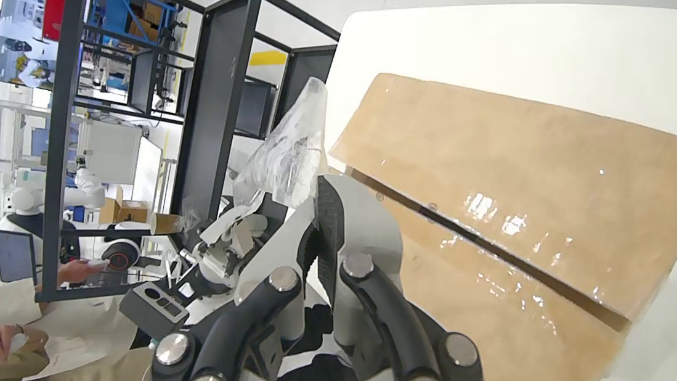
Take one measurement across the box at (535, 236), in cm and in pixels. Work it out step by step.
Actual size ≈ 31.2 cm
Endpoints: (349, 122), (648, 305)
Apparent size = √((648 - 349)² + (305 - 122)²) = 351 px
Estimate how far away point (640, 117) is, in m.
0.29
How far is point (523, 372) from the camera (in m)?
0.23
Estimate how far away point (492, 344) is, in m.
0.25
